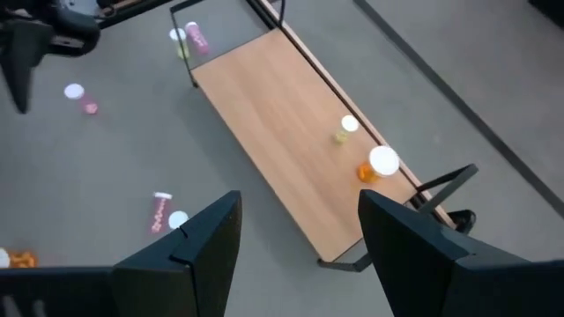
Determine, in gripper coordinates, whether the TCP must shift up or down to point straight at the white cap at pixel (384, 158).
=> down
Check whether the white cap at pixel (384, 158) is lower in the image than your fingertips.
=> no
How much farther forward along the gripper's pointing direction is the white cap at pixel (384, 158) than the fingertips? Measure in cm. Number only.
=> 29.2
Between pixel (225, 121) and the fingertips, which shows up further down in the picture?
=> the fingertips
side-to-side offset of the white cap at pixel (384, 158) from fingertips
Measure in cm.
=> right 13.9
